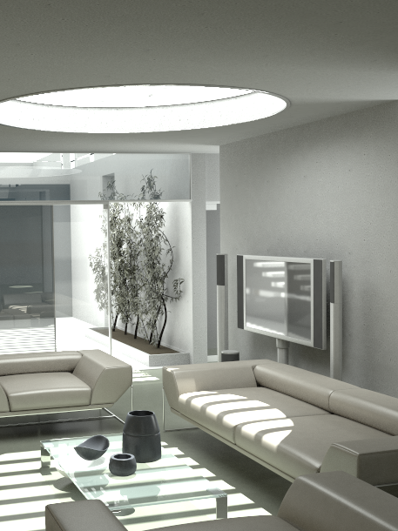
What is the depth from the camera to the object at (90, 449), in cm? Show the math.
Edges: (79, 456), (107, 438)
Actual size across the line of sight ≈ 22.4 cm
Size in pixels = √((107 - 79)² + (456 - 438)²) = 33 px
Focal length ≈ 770 px
Depth = focal length · actual size / size in pixels = 770 · 22.4 / 33 = 522.7 cm
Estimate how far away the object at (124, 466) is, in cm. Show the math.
Edges: (108, 464), (136, 464)
Actual size across the line of sight ≈ 17.7 cm
Size in pixels = 136 - 108 = 28 px
Depth = focal length · actual size / size in pixels = 770 · 17.7 / 28 = 486.8 cm
